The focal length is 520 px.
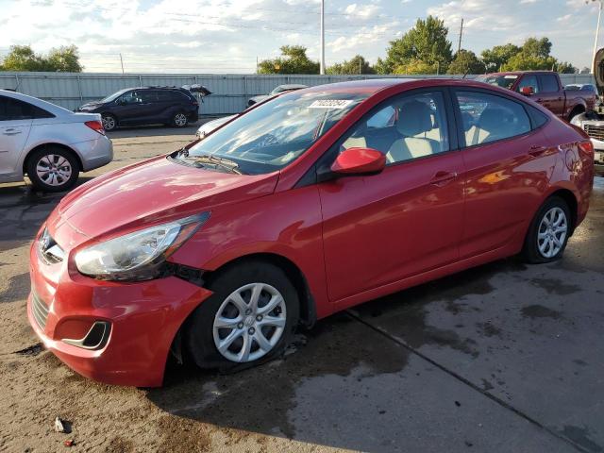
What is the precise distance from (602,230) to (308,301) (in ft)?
13.7

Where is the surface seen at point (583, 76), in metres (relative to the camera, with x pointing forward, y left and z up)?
(36.62, -20.03, 10.63)

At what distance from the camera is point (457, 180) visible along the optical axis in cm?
357

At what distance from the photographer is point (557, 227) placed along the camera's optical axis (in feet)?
14.8

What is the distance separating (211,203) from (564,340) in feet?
7.76

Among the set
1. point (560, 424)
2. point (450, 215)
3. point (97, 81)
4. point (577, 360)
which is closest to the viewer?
point (560, 424)

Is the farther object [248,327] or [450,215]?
[450,215]

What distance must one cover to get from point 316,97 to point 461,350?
6.60 ft

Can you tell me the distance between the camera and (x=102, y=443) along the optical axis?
2396 millimetres

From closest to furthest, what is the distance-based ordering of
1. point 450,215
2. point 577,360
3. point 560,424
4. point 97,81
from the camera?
1. point 560,424
2. point 577,360
3. point 450,215
4. point 97,81

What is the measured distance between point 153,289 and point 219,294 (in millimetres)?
340

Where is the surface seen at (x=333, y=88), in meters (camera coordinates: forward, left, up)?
(3.90, -0.24, 1.05)

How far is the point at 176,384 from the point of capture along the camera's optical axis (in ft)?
9.25

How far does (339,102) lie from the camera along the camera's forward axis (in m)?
3.49

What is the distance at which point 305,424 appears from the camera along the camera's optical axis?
249 cm

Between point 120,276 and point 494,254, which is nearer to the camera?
point 120,276

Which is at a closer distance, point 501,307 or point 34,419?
point 34,419

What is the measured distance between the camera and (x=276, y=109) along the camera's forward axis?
394 cm

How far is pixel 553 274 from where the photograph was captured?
14.3 ft

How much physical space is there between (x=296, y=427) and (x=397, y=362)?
806mm

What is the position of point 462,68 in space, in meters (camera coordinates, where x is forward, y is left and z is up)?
(76.38, -23.86, 23.44)

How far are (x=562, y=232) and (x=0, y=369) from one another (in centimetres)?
444

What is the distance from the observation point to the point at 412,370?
2.93m
